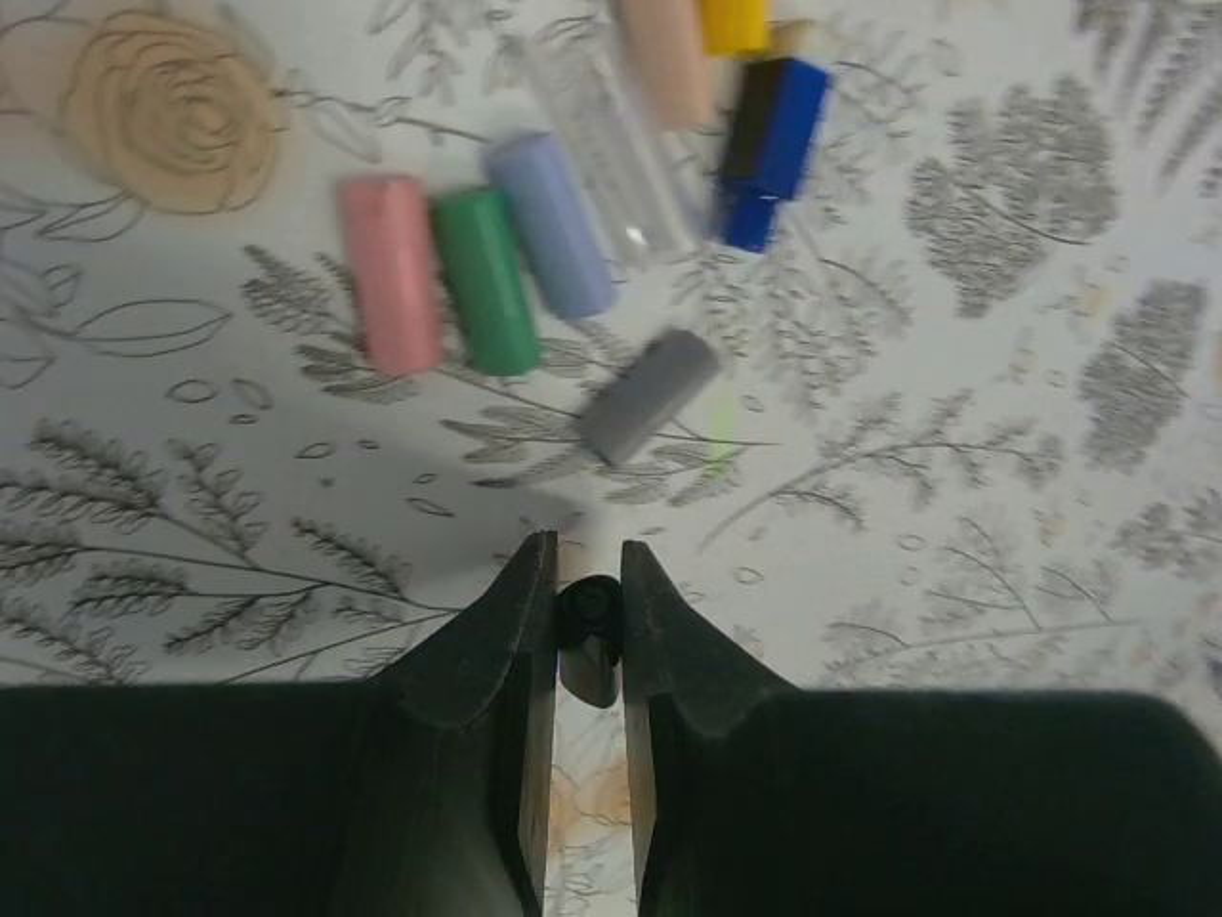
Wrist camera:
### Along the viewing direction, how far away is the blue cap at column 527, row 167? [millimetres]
122 millimetres

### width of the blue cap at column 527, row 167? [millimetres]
12 millimetres

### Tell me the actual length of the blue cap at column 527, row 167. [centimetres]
3.1 centimetres

